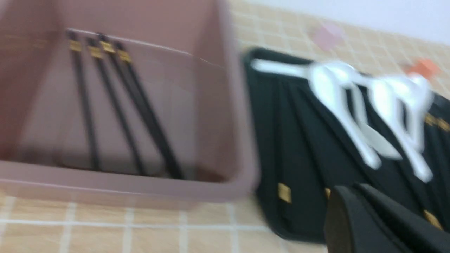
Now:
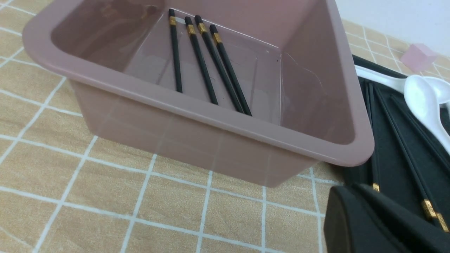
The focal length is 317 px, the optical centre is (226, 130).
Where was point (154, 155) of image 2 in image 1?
[70, 203]
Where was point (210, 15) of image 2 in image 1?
[114, 30]
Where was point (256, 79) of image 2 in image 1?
[170, 95]
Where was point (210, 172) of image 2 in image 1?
[128, 209]
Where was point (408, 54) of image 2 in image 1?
[318, 35]
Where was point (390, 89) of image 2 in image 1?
[299, 78]
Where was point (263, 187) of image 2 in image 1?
[180, 212]
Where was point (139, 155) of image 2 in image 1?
[56, 209]
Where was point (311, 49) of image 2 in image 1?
[215, 64]
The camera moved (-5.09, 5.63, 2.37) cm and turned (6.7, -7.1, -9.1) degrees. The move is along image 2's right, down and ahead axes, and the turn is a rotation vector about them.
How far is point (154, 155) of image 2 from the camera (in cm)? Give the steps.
In image 1: (70, 203)
Lens distortion: small
Without the rotation = (70, 203) rotated by (-6.7, 7.1, 9.1) degrees = (100, 216)
Parallax in y = 216 − 155 = 61 px
Pixels from centre = 216 − 130 = 86 px
Depth = (focal length × move down − pixels from centre × move ahead) ÷ parallax = (317 × 5.63 − 86 × 2.37) ÷ 61 = (1784.71 − 203.82) ÷ 61 = 1580.89 ÷ 61 = 25.9 cm
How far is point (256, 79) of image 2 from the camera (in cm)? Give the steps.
In image 1: (170, 95)
Lens distortion: small
Without the rotation = (170, 95) rotated by (-6.7, 7.1, 9.1) degrees = (213, 127)
Parallax in y = 127 − 79 = 48 px
Pixels from centre = 127 − 130 = -3 px
Depth = (focal length × move down − pixels from centre × move ahead) ÷ parallax = (317 × 5.63 − (-3) × 2.37) ÷ 48 = (1784.71 − (-7.11)) ÷ 48 = 1791.82 ÷ 48 = 37.3 cm
